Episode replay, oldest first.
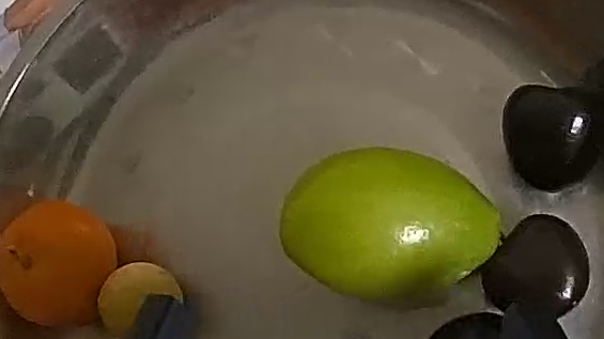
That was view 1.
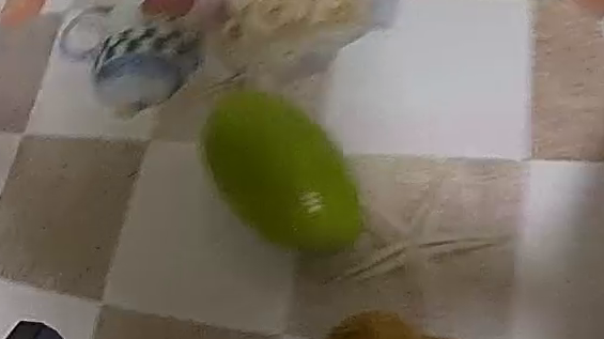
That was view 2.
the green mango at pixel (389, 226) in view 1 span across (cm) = 3.7
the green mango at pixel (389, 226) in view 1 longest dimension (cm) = 5.6
